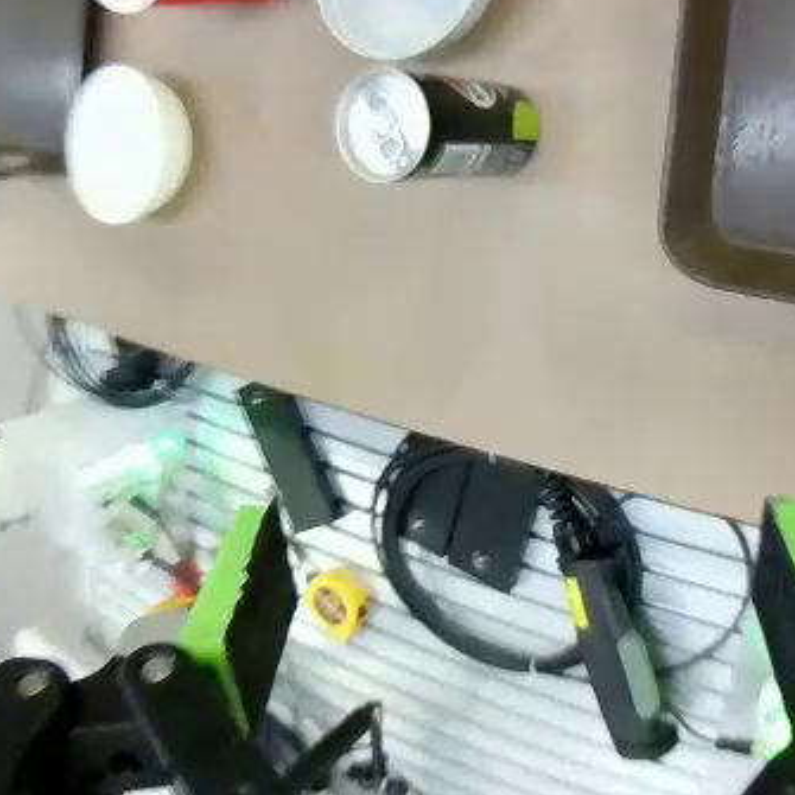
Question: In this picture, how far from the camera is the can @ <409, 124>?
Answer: It's 0.372 meters away.

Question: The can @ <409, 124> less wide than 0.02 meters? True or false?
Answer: false

